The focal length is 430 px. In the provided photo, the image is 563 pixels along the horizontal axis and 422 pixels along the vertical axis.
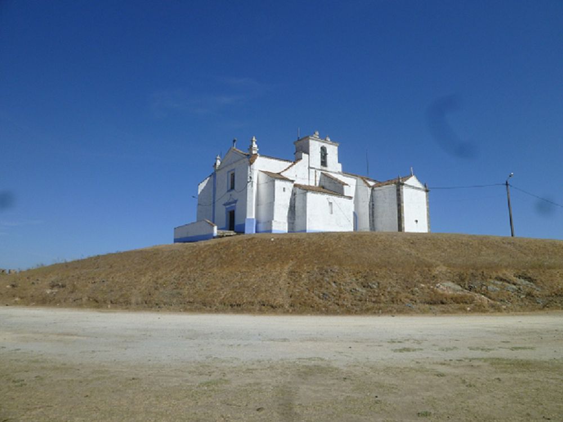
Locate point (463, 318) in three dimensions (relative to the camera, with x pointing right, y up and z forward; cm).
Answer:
(692, -411, 1636)

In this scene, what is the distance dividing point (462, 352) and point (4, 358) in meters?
9.60

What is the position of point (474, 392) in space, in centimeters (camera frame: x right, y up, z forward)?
(277, -261, 617)

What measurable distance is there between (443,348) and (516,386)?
3.21 m

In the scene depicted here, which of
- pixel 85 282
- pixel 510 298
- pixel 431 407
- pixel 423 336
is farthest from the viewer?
pixel 85 282

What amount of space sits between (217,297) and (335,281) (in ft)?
19.9

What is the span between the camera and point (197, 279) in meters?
24.2

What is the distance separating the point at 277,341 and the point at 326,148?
120ft

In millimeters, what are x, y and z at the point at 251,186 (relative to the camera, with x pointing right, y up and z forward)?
(-2770, 2252, 39469)

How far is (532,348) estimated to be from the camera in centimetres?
970

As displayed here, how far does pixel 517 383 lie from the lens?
21.7ft

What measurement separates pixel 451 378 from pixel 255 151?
36.7 meters

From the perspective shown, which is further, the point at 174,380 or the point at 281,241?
the point at 281,241

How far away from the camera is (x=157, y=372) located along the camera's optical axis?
24.4 ft

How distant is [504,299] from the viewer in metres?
20.4

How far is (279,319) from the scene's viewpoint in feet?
53.4

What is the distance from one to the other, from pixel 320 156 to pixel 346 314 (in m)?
28.7

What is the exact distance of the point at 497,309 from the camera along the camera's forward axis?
19219 millimetres

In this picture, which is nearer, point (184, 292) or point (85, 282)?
point (184, 292)

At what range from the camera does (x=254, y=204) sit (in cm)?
3953

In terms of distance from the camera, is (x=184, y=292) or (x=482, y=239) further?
(x=482, y=239)

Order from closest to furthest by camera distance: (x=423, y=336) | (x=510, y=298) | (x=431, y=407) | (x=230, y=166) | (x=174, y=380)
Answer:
(x=431, y=407) → (x=174, y=380) → (x=423, y=336) → (x=510, y=298) → (x=230, y=166)

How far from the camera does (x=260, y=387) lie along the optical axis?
6.47m
